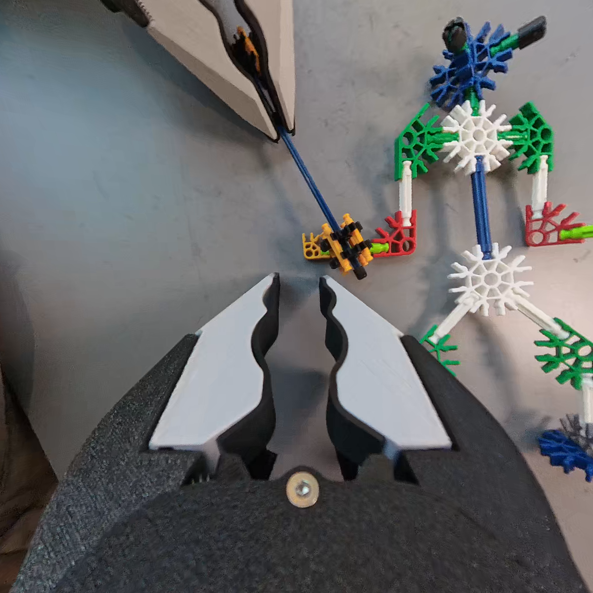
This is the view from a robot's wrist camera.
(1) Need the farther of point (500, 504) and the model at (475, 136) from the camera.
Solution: The model at (475, 136)
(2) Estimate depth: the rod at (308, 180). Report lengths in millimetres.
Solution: 152 mm
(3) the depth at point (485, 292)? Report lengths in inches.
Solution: 5.6 in
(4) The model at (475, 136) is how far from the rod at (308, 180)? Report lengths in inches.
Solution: 3.7 in
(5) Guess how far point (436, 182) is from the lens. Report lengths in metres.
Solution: 0.165 m
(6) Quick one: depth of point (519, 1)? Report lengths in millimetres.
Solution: 175 mm
